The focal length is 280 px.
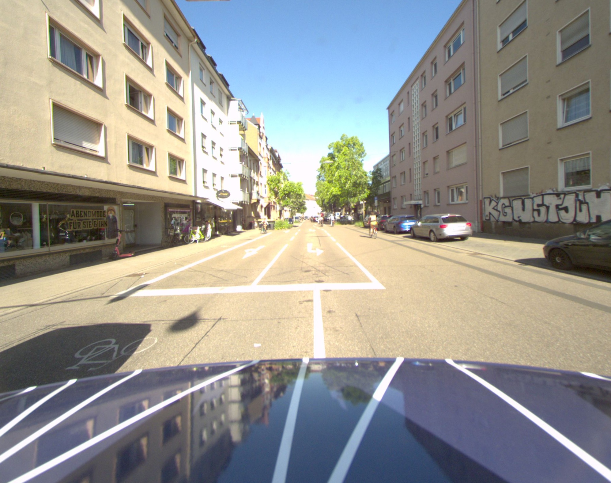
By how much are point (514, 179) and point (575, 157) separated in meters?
3.61

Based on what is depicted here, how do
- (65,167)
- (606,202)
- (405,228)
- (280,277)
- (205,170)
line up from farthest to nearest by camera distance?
(205,170), (405,228), (606,202), (65,167), (280,277)

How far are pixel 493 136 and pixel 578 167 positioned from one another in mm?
5503

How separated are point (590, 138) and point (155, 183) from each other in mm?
19617

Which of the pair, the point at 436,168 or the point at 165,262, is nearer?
the point at 165,262

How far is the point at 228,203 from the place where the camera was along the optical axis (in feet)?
88.8

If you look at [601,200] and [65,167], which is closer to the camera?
[65,167]

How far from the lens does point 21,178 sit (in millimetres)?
7220

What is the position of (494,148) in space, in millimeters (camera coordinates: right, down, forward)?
(11063, -5466, 15929)

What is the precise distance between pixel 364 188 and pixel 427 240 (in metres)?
21.6

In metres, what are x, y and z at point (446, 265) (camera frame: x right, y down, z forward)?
(4.47, 0.75, 8.94)

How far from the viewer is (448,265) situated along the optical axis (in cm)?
896

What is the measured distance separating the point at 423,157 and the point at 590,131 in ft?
52.4

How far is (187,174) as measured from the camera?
1873cm

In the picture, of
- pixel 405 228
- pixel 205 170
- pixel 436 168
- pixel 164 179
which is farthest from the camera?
pixel 436 168

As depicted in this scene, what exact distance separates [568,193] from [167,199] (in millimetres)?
19760

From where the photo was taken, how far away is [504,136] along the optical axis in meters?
15.1

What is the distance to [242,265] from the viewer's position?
10.2 meters

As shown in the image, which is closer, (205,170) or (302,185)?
(205,170)

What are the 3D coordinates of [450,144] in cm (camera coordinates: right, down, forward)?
(1107, -739, 2071)

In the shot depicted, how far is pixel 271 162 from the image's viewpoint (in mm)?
58616

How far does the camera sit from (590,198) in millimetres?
10691

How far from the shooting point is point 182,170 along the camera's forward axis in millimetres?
18240
